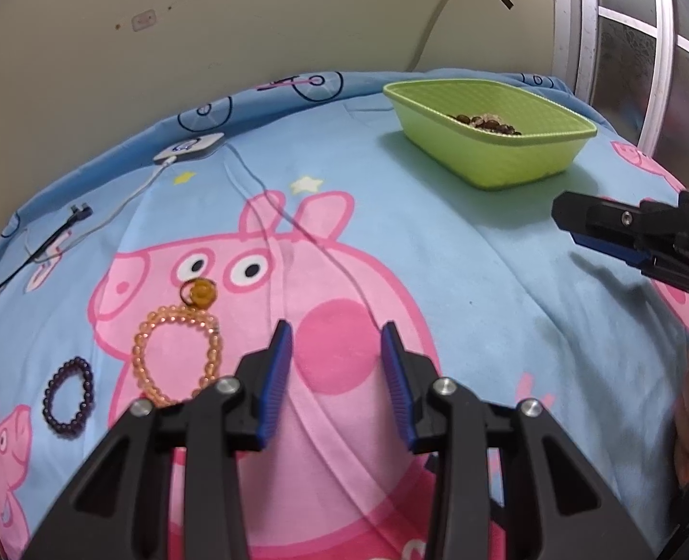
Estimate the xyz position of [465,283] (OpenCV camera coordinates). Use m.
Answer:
(0.065, 0.002, 0.150)

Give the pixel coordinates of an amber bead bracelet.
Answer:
[178, 357]

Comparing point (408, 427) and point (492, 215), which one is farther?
point (492, 215)

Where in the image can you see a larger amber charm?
(202, 292)

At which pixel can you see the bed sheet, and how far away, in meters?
(427,256), 0.165 meters

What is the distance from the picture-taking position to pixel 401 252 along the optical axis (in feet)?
0.554

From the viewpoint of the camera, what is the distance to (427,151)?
0.792 ft

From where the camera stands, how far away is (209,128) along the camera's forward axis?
329 millimetres

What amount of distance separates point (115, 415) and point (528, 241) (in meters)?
0.266

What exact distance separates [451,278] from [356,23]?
0.389m

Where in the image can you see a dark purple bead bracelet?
(68, 395)

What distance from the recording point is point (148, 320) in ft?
0.504

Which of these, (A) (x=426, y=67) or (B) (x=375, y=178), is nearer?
(B) (x=375, y=178)

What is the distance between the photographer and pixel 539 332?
0.406ft

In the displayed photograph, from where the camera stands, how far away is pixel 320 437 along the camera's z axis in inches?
4.27

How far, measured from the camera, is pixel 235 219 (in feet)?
0.680

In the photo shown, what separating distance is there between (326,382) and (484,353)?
0.073 metres

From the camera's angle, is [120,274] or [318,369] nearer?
[318,369]

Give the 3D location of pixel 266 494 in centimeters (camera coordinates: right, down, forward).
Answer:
(-3.0, 8.7, 9.3)

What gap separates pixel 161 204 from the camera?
24.1 centimetres

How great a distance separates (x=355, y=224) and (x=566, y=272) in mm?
141
